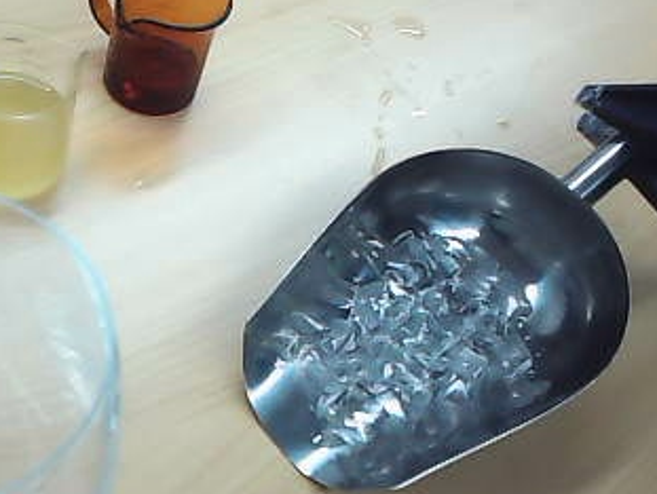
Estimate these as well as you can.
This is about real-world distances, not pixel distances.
Measure how far pixel x=495, y=43 and pixel x=603, y=300 are from each other.
=> About 244 millimeters
Measure how far pixel x=406, y=488 and pixel x=222, y=368 are from each other.
=> About 89 millimeters
Measure how far pixel x=311, y=317 and pixel x=227, y=233 are from each other.
=> About 62 millimeters
please estimate depth for pixel x=311, y=317
=> About 422 millimeters
Would you say pixel x=495, y=43 is behind pixel x=227, y=233, depth-wise, from the camera's view?
=> Yep
Work out how far pixel x=53, y=296 is from the camera's viewpoint.
=> About 399 millimeters
